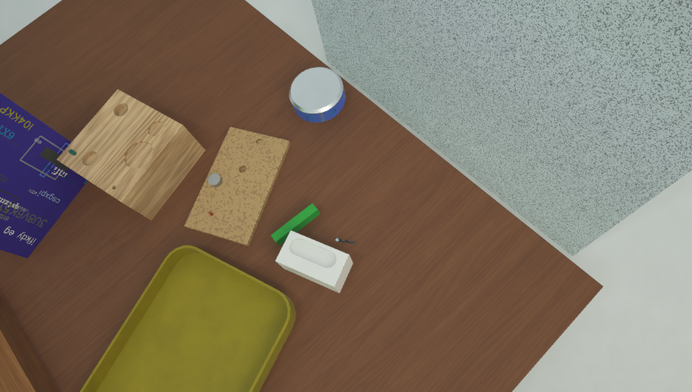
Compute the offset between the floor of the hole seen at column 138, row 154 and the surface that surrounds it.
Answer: About 0.4 cm
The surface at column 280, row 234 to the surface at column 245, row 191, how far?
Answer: About 9.6 cm
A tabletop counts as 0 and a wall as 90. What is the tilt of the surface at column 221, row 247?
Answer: About 0 deg
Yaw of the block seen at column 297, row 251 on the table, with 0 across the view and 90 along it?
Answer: About 24 deg
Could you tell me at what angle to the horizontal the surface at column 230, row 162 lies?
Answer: About 0 deg
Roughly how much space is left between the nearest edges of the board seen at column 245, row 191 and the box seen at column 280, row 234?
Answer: About 3.3 cm
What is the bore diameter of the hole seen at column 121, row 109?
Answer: About 2.3 cm
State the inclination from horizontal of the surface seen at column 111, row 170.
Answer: About 0 deg
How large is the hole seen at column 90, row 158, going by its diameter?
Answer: About 2.3 cm
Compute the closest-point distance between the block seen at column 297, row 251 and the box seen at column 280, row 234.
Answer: About 1.1 cm
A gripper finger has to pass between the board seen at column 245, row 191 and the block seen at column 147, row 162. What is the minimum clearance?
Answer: About 2.7 cm
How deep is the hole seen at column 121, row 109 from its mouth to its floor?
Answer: About 1.1 cm
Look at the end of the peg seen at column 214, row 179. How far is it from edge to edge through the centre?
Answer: About 1.9 cm
